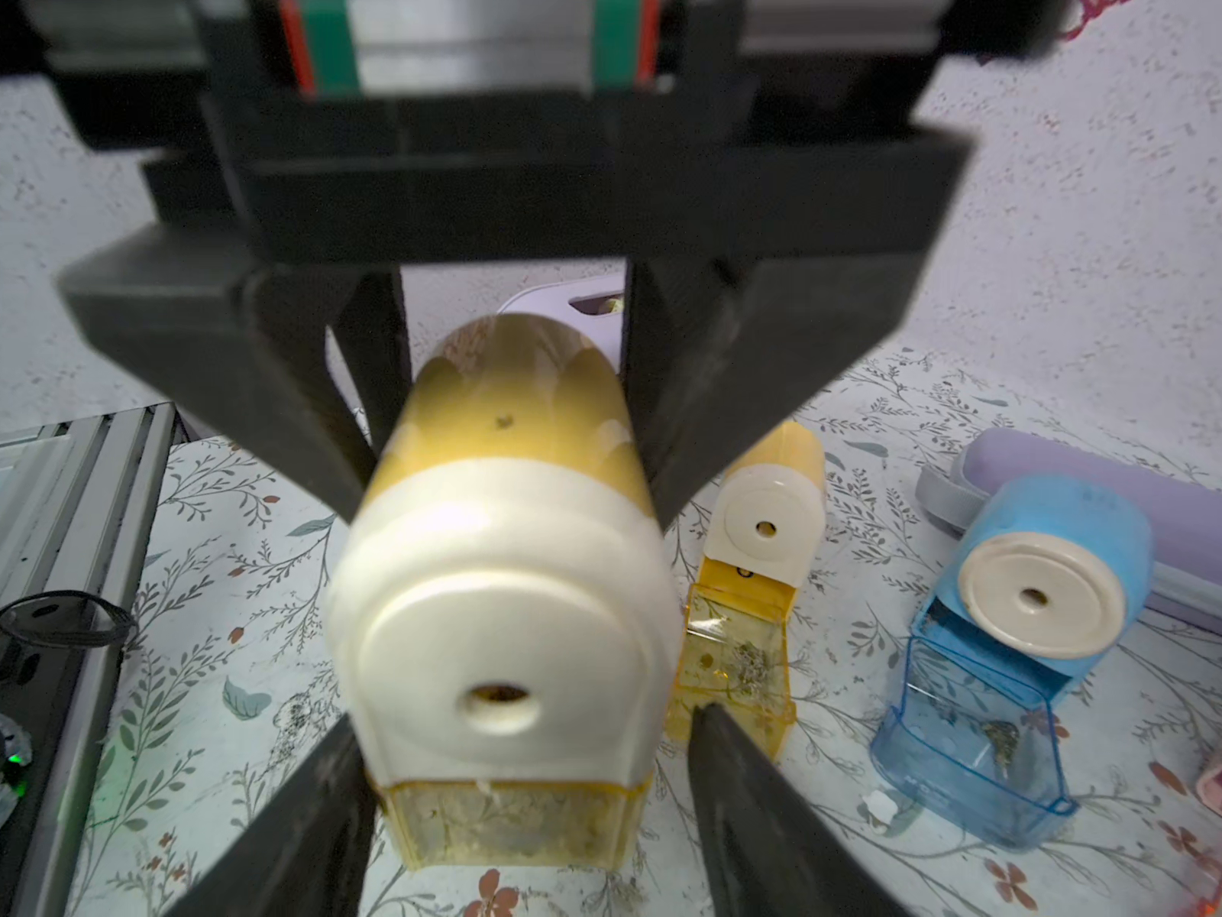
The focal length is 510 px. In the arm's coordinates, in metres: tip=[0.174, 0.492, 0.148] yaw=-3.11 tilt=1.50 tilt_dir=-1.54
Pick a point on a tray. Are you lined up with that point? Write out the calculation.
Tray: at (512, 827)
Going straight down, the gripper lands at: (538, 742)
Offset right in the image ≈ -0.004 m
Offset up in the image ≈ -0.012 m
Image right, in the arm's axes = (cos(yaw), sin(yaw)) = (cos(-3.11), sin(-3.11)) = (-1.000, -0.032)
Image up, in the arm's axes = (-sin(yaw), cos(yaw)) = (0.032, -1.000)
Move = offset right * image right + offset up * image up = -0.004 * (-1.000, -0.032) + (-0.012) * (0.032, -1.000) = (0.004, 0.012) m
Goal = tip + move = (0.174, 0.492) + (0.004, 0.012) = (0.178, 0.504) m
Length of the move = sqrt(0.004^2 + 0.012^2) = 0.013 m
Lined up (within 0.02 m)? 0.013 < 0.02, so yes
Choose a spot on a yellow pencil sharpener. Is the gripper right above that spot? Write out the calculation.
Yellow pencil sharpener: at (500, 510)
Going straight down, the gripper lands at: (538, 742)
Offset right in the image ≈ -0.002 m
Offset up in the image ≈ -0.011 m (measured in the arm's xy plane; from this camera angle, the point appears above the landing spot)
Image right, in the arm's axes = (cos(yaw), sin(yaw)) = (cos(-3.11), sin(-3.11)) = (-1.000, -0.032)
Image up, in the arm's axes = (-sin(yaw), cos(yaw)) = (0.032, -1.000)
Move = offset right * image right + offset up * image up = -0.002 * (-1.000, -0.032) + (-0.011) * (0.032, -1.000) = (0.002, 0.011) m
Goal = tip + move = (0.174, 0.492) + (0.002, 0.011) = (0.176, 0.503) m
Length of the move = sqrt(0.002^2 + 0.011^2) = 0.011 m
Lined up (within 0.02 m)? 0.011 < 0.02, so yes
